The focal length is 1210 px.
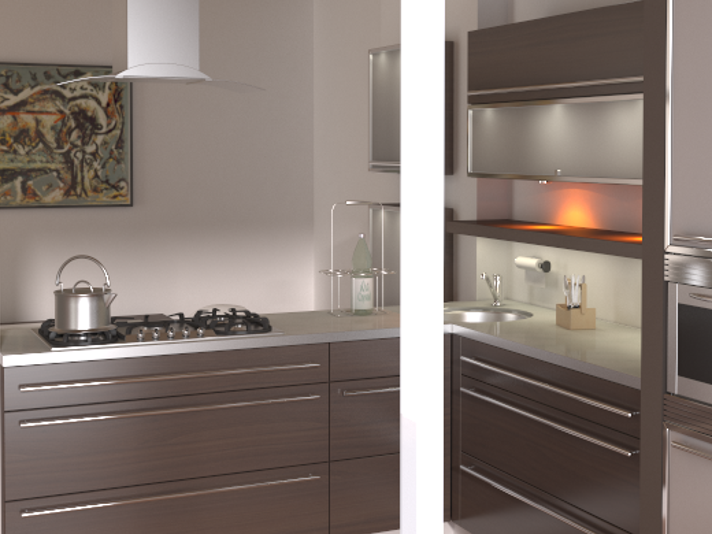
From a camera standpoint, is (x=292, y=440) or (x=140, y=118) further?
(x=140, y=118)

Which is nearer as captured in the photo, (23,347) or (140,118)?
(23,347)

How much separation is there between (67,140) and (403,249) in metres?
6.37

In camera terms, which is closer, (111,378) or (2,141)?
(111,378)

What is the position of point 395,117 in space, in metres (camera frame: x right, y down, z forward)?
(0.18, -0.70, 5.61)

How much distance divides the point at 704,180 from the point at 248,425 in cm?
193

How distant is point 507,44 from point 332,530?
1924mm

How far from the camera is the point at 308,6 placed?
7.42 metres

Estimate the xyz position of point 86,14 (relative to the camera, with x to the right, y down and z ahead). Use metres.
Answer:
(-1.51, -1.43, 6.94)

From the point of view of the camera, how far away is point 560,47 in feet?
13.9

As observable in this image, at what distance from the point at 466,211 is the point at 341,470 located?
141 cm

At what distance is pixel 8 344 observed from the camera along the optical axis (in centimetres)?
422

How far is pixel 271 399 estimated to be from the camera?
4.31 metres

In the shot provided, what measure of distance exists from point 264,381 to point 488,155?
1275mm

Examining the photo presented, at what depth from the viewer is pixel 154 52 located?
4232 mm

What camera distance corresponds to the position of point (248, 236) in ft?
24.3

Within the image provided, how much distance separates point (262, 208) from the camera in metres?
7.43

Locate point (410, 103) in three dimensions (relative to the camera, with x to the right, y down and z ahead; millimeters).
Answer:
(36, -110, 815)

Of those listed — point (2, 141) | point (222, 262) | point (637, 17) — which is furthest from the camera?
point (222, 262)

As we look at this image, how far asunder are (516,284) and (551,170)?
38.7 inches

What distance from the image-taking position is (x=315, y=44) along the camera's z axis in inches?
292

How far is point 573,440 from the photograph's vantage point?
3.83 meters

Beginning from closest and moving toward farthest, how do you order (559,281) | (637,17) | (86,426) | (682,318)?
1. (682,318)
2. (637,17)
3. (86,426)
4. (559,281)
